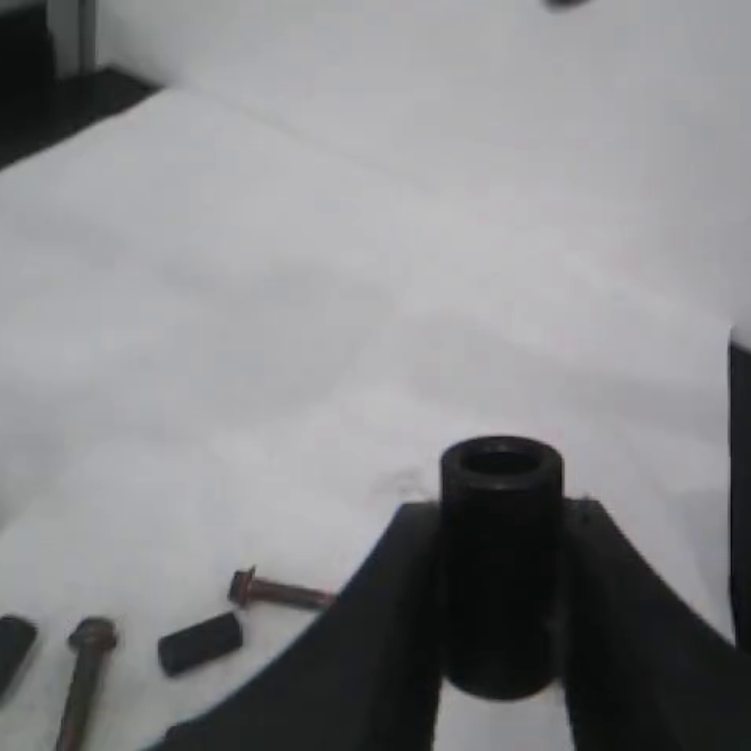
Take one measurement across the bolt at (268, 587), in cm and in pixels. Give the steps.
True span ≈ 4.7 cm
Endpoints: (231, 585), (329, 592)
Span in pixels = √((329 - 231)² + (592 - 585)²) = 98 px
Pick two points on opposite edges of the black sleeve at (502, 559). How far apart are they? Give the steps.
True span ≈ 3.6 cm
Endpoints: (502, 437), (502, 700)
Span in pixels = 700 - 437 = 263 px
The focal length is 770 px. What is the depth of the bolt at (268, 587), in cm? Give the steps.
Depth = focal length × true span / span in pixels = 770 × 4.7 / 98 = 36.9 cm
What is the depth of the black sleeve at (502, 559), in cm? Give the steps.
Depth = focal length × true span / span in pixels = 770 × 3.6 / 263 = 10.5 cm
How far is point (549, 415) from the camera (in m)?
0.533
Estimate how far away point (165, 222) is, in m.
0.564
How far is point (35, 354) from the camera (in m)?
0.447
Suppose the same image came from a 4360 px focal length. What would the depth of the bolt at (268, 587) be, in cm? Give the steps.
Depth = focal length × true span / span in pixels = 4360 × 4.7 / 98 = 209.1 cm
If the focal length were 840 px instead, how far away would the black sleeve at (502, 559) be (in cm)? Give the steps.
Depth = focal length × true span / span in pixels = 840 × 3.6 / 263 = 11.5 cm
